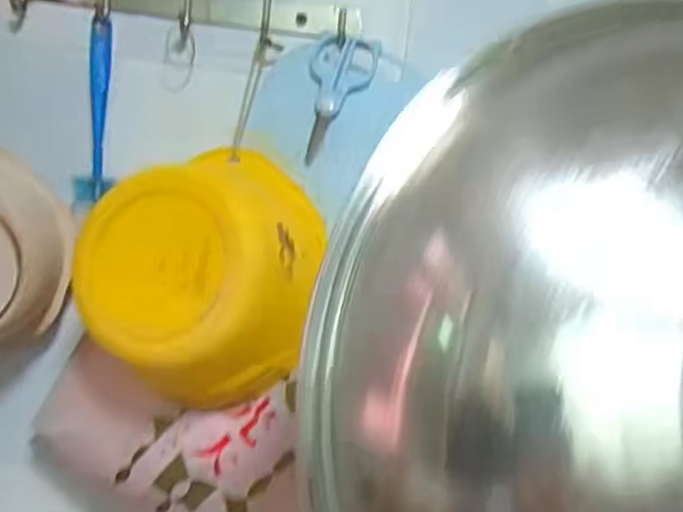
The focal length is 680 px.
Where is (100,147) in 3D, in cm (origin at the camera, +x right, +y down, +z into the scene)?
(-25.2, -11.4, 72.9)

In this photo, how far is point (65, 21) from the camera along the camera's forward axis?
73.4 centimetres

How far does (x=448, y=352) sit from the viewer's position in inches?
12.51

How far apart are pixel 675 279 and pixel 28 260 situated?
1.792 feet

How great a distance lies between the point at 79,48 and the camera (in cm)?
73.3

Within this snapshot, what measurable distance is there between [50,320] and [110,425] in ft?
0.445

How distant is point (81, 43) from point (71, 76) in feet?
0.119

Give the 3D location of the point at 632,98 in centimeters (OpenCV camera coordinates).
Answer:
(20.2, -10.9, 46.2)

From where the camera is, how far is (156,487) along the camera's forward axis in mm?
646

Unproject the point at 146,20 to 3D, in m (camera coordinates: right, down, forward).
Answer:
(-0.204, -0.247, 0.725)

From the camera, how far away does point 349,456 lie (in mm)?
313

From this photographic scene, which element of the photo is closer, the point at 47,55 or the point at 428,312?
the point at 428,312

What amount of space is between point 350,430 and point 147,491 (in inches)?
16.44

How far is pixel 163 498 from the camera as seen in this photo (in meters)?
0.654

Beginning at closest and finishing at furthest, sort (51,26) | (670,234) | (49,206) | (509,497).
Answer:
(509,497), (670,234), (49,206), (51,26)

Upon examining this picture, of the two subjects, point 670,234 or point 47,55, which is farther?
point 47,55

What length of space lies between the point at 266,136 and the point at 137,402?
0.281 meters

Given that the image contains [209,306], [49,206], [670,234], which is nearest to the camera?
[670,234]

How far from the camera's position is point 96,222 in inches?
21.56

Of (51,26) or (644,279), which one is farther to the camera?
(51,26)

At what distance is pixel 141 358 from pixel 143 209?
0.117 meters

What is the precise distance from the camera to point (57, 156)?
2.488 feet

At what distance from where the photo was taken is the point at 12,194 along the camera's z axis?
0.636m
